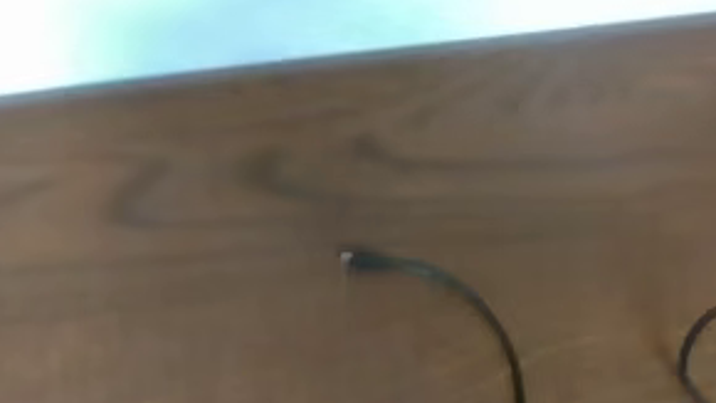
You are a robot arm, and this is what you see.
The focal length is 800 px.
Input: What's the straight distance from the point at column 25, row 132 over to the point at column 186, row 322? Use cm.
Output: 16.7cm
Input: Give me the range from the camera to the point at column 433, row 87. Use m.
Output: 0.586m
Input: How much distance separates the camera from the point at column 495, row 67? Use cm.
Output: 60.4cm
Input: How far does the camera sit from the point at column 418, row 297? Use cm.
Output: 51.2cm
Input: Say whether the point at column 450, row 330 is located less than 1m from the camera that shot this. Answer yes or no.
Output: Yes
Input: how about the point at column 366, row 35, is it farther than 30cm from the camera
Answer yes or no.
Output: Yes
